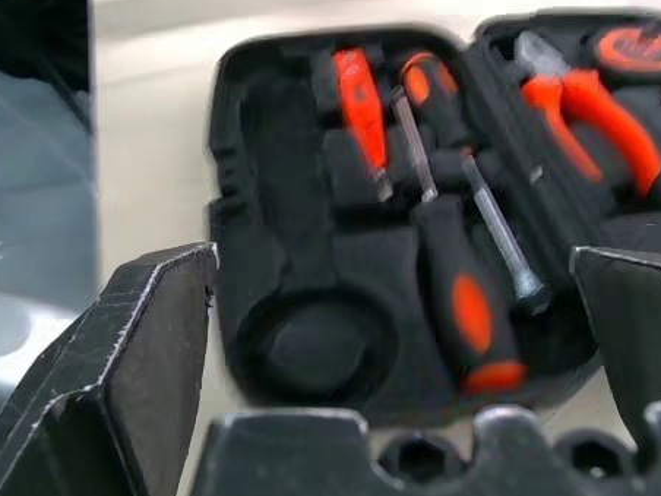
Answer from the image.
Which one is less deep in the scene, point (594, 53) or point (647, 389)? point (647, 389)
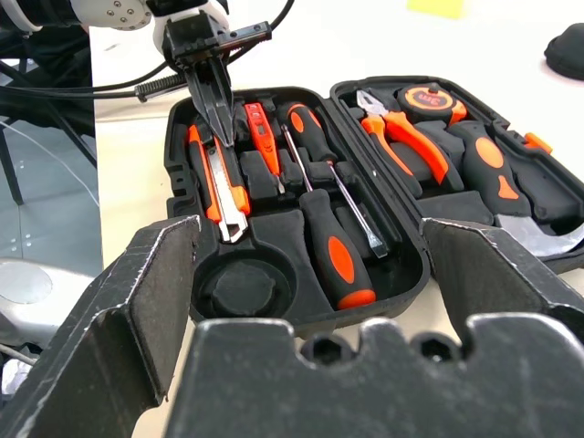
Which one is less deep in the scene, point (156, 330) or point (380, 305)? point (156, 330)
